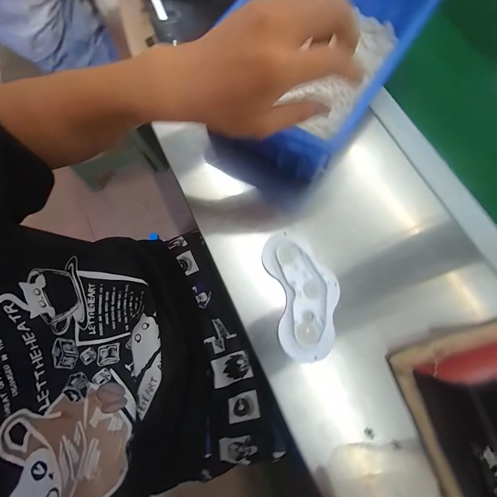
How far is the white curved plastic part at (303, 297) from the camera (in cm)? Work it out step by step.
Edges: (284, 232), (312, 362)
Physical span: about 15.5 cm
Apparent span = sqrt((312 - 284)^2 + (362 - 232)^2) = 133 px
Focal length: about 260 px
Depth = focal length * physical span / apparent span = 260 * 15.5 / 133 = 30.3 cm
